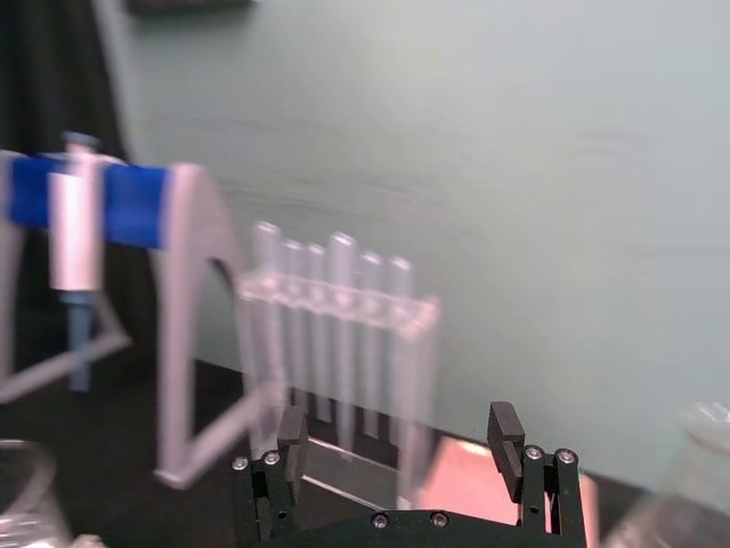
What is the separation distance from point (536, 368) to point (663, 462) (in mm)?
222

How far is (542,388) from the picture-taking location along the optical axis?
700 millimetres

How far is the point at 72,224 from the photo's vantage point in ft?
1.265

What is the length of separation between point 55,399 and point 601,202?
71.9 centimetres

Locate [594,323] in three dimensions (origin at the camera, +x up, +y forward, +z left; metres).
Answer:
(-0.069, 0.636, -0.328)

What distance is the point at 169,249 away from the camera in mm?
361

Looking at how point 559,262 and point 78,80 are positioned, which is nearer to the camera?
point 559,262

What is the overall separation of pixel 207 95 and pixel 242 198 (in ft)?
0.622

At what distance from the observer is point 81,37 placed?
0.780 m

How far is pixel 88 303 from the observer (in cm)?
41.1

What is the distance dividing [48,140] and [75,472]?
0.638m

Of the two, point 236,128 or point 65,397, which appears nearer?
point 65,397

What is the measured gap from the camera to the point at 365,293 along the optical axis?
1.084 feet

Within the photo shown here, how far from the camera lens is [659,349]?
0.611m

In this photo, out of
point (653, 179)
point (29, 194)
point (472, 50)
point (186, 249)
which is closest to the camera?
point (186, 249)

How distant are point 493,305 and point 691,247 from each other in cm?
26.4

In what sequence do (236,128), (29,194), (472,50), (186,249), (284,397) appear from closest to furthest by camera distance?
1. (186,249)
2. (284,397)
3. (29,194)
4. (472,50)
5. (236,128)

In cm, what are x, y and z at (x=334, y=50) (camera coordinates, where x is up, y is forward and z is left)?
(33.8, 67.4, 4.4)

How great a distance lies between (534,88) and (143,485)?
0.630m

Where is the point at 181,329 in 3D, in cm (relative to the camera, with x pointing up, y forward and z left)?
(-4.5, 37.0, 15.1)

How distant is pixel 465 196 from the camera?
65.8 centimetres

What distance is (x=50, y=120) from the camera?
2.597 ft

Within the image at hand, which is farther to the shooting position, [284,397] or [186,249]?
[284,397]
